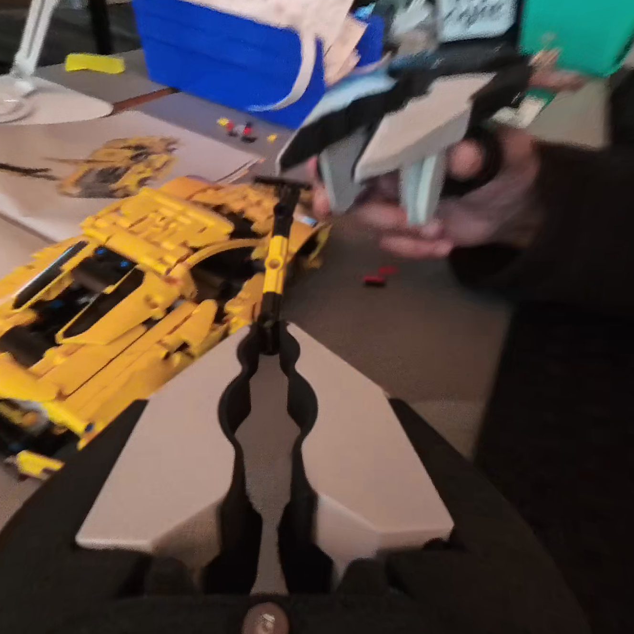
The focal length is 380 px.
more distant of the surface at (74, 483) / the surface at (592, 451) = the surface at (592, 451)
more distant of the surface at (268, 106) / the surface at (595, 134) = the surface at (595, 134)
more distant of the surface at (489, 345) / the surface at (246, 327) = the surface at (489, 345)
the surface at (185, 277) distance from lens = 7.7 inches
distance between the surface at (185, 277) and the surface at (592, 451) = 9.4 inches
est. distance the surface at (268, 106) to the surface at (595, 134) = 23.6 inches
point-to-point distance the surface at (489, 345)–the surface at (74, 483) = 11.5 inches
